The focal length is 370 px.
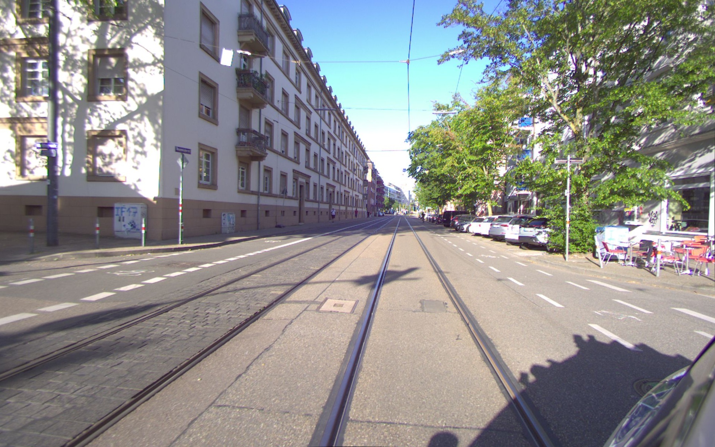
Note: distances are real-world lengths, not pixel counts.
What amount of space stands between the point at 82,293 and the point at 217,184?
13.5 metres

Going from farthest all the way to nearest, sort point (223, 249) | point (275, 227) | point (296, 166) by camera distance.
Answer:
point (296, 166) → point (275, 227) → point (223, 249)

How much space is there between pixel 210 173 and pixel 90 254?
8.70m

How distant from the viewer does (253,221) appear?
23.9 meters

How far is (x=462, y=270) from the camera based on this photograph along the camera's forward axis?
953cm

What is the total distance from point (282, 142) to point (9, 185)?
56.3 feet

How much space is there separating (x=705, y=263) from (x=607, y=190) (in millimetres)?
3332

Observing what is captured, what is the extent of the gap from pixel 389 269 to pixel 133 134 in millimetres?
12085

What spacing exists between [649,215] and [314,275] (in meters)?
17.6

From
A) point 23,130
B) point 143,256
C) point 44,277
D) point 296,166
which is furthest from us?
point 296,166

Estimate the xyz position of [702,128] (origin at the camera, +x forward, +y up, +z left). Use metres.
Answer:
(14.39, 3.39, -13.64)

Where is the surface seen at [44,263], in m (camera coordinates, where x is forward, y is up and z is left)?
(9.18, -1.05, 7.64)

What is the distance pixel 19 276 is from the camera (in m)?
7.37

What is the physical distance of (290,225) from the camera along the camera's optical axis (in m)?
29.8

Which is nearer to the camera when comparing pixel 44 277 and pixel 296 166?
pixel 44 277

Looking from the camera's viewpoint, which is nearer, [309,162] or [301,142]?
[301,142]

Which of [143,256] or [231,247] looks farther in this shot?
[231,247]

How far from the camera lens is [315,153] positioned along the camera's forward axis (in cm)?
4073

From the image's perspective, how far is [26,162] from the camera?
52.0 feet

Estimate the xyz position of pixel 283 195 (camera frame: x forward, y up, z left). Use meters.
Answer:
(29.49, 1.85, 5.49)

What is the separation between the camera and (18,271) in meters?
7.94

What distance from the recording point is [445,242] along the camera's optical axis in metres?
18.9

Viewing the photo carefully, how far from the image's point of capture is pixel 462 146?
30.9 meters
